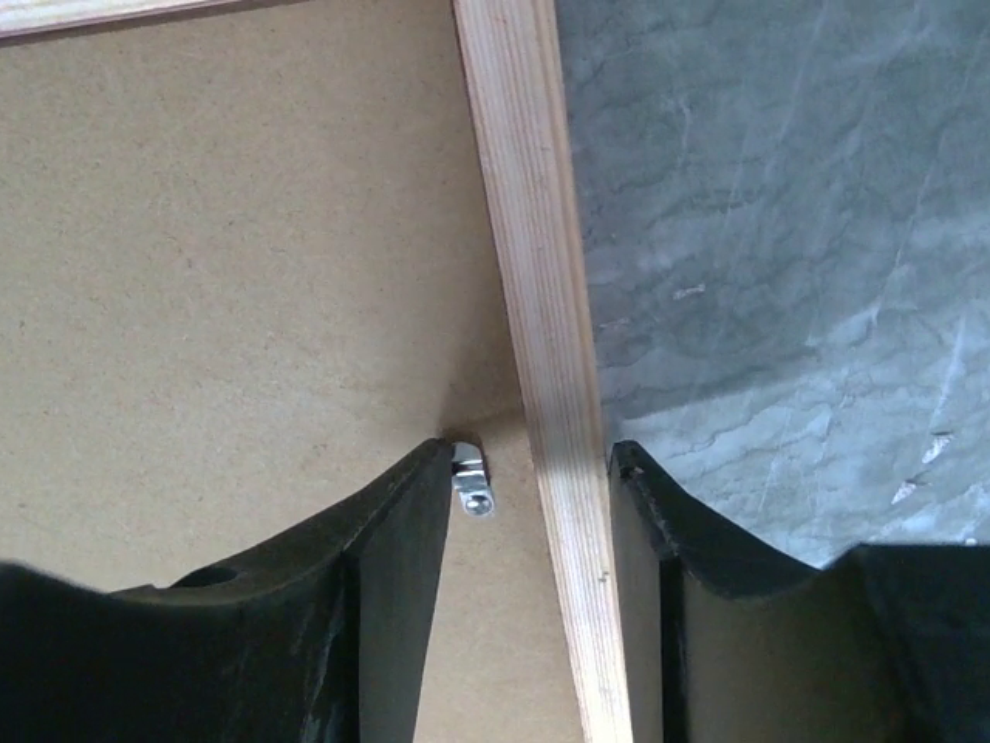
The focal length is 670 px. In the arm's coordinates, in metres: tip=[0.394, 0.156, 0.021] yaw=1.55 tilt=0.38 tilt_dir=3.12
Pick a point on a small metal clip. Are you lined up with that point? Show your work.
Small metal clip: at (474, 491)
Spot straight below the gripper: (531, 452)
Error right in the image ≈ -0.014 m
Error up in the image ≈ -0.015 m
Image right, in the arm's axes = (cos(yaw), sin(yaw)) = (cos(1.55), sin(1.55)) = (0.021, 1.000)
Image up, in the arm's axes = (-sin(yaw), cos(yaw)) = (-1.000, 0.021)
Move = error right × image right + error up × image up = -0.014 × (0.021, 1.000) + (-0.015) × (-1.000, 0.021) = (0.015, -0.014) m
Target = tip + move = (0.394, 0.156) + (0.015, -0.014) = (0.409, 0.142) m
Length of the move = √(0.015² + (-0.014)²) = 0.021 m
Lined up (within 0.02 m)? 0.021 ≥ 0.02, so no
